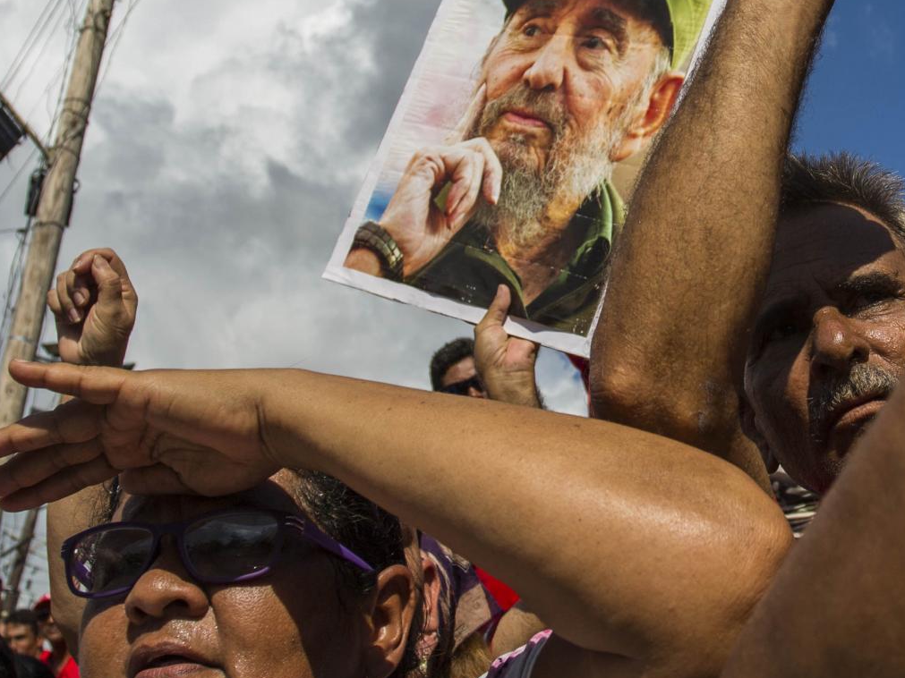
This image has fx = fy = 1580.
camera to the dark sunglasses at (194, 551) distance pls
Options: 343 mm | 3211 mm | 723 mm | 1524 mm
723 mm

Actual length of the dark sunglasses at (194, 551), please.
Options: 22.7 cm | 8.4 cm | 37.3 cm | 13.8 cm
13.8 cm

